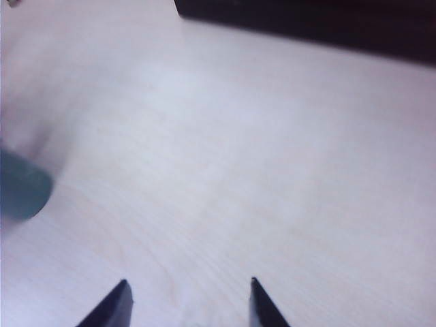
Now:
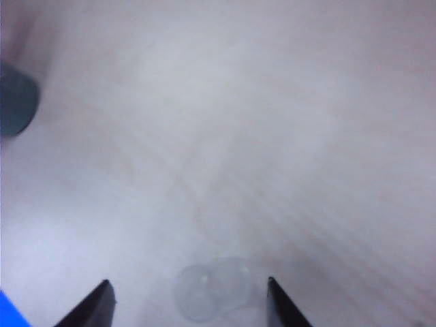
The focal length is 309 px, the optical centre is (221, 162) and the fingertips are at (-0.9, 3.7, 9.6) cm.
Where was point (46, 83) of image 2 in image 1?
[58, 180]
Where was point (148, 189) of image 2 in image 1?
[133, 271]
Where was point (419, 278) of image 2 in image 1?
out of view
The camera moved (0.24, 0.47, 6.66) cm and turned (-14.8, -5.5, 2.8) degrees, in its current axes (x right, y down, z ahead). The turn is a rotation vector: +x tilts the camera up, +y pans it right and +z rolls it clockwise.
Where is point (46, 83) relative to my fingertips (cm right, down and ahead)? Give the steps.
In image 1: (58, 180)
Lens distortion: small
Corrected for the turn = (58, 180) rotated by (14.8, 5.5, -2.8) degrees = (91, 107)
Disparity in x = 91 − 46 = 45 px
Pixels from centre = 91 − 221 = -130 px
Depth = (focal length × move right − pixels from centre × move ahead) ÷ disparity = (309 × 0.24 − (-130) × 6.66) ÷ 45 = (74.16 − (-865.8)) ÷ 45 = 939.96 ÷ 45 = 20.9 cm
Right of the camera = (x − centre x) × depth ÷ focal length = (46 − 221) × 20.9 ÷ 309 = -11.8 cm
Down from the camera = (y − centre y) × depth ÷ focal length = (83 − 162) × 20.9 ÷ 309 = -5.3 cm
Offset = (right, down, depth) − fingertips = (-11.8, -5.3, 20.9) − (-0.9, 3.7, 9.6) = (-10.9, -9.0, 11.3) cm
Would the fingertips close on that exact spot? no
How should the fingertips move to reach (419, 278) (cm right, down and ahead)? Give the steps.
In image 1: out of view, so can't triangulate
Depth ≈ 11.0 cm
Right of the camera = (x − centre x) × depth ÷ focal length = (419 − 221) × 11.0 ÷ 309 = 7.0 cm
Down from the camera = (y − centre y) × depth ÷ focal length = (278 − 162) × 11.0 ÷ 309 = 4.1 cm
Offset = (right, down, depth) − fingertips = (7.0, 4.1, 11.0) − (-0.9, 3.7, 9.6) = (7.9, 0.4, 1.4) cm
Would the fingertips close on that exact spot? no
